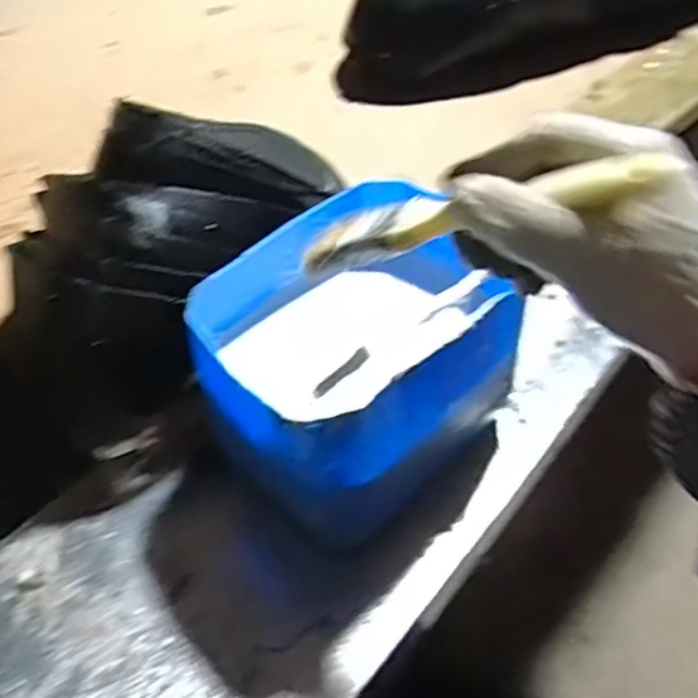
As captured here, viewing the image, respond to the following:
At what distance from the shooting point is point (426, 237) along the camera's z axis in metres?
0.312

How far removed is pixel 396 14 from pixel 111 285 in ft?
1.495

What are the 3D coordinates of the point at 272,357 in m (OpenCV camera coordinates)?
(-0.044, 0.004, 0.410)

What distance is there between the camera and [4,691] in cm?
38.0

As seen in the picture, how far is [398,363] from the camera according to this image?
1.203 feet

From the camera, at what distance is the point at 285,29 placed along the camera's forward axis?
866mm

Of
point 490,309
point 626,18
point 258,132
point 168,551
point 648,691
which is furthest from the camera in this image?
point 648,691

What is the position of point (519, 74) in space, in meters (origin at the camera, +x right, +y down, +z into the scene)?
(0.189, -0.305, 0.792)

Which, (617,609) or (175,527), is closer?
(175,527)

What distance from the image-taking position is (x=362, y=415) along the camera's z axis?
1.154 feet

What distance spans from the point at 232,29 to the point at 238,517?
0.649 m

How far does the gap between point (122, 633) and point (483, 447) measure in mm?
249

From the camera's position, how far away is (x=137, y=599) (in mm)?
413

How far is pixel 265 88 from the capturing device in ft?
2.539

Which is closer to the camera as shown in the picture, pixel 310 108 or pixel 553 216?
pixel 553 216

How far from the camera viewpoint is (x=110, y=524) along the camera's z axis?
0.442 meters

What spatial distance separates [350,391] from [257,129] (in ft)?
1.339

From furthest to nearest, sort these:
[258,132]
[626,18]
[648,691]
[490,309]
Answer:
[648,691] > [626,18] > [258,132] > [490,309]

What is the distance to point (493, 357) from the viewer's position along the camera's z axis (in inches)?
16.61

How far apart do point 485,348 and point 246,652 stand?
21.4cm

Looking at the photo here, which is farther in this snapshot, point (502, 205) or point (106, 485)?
point (106, 485)

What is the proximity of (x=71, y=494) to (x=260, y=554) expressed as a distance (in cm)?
12.8

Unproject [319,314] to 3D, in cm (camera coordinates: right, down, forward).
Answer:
(-1.9, -2.3, 46.1)
